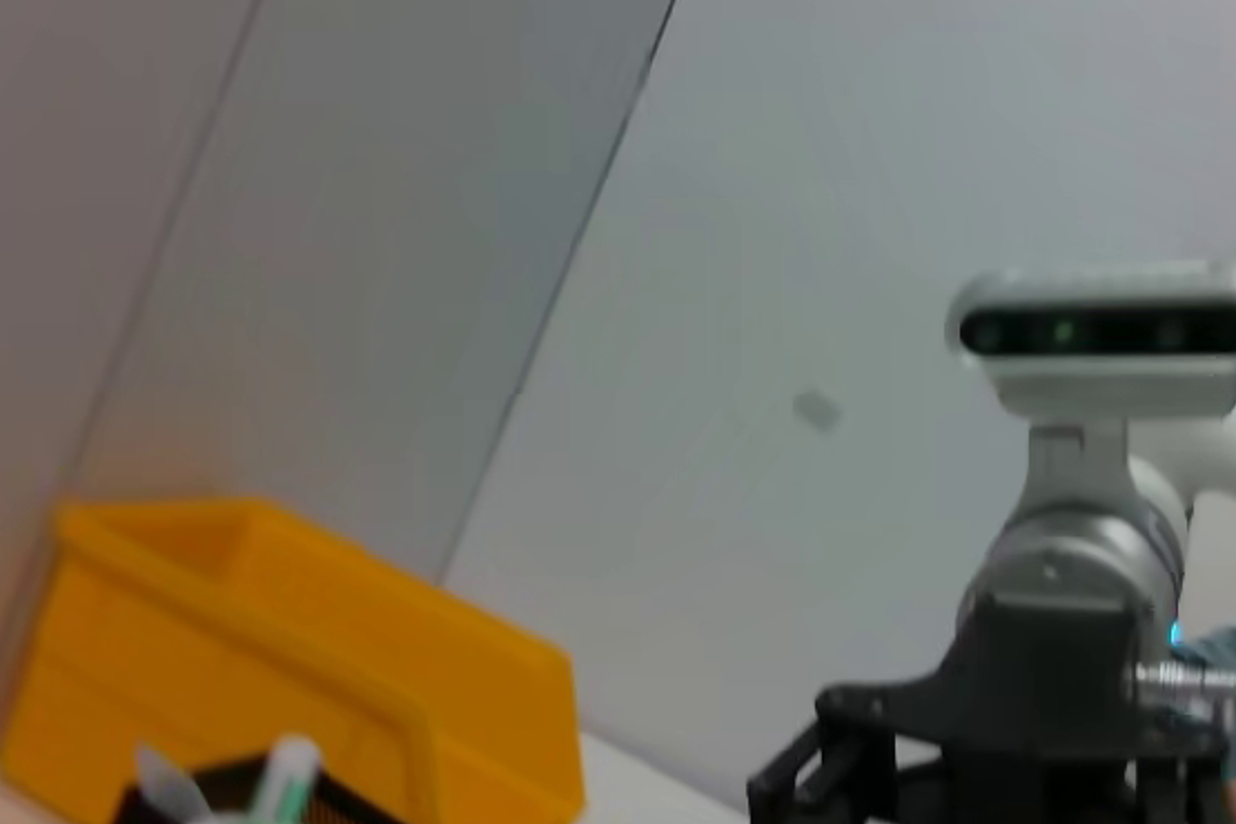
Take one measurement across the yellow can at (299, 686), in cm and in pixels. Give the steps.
True size: about 23.4 cm
Edges: (25, 645), (578, 729)
Apparent size = sqrt((578 - 25)^2 + (729 - 645)^2) = 559 px
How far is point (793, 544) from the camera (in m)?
0.891
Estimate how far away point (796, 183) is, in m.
0.905
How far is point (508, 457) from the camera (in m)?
0.948
